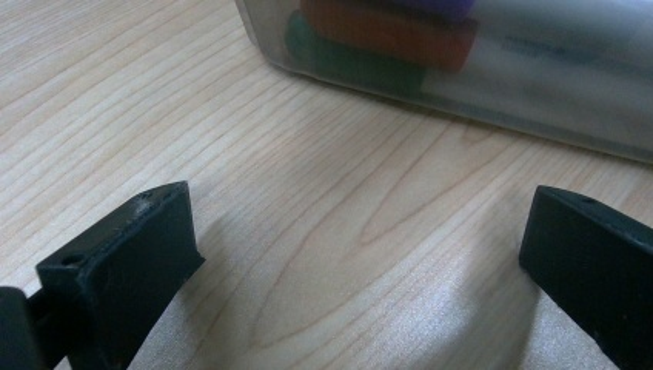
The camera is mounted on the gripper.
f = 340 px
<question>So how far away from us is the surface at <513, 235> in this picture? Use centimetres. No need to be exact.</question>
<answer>approximately 10 cm</answer>
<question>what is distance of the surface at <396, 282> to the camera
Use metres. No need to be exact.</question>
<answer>approximately 0.10 m</answer>
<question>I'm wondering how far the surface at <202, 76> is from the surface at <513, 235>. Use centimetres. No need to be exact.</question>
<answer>approximately 12 cm</answer>
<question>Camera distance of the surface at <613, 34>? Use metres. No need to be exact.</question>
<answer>approximately 0.08 m</answer>
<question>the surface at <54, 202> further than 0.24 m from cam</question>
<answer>no</answer>
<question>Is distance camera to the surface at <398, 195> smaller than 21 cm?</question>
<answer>yes</answer>
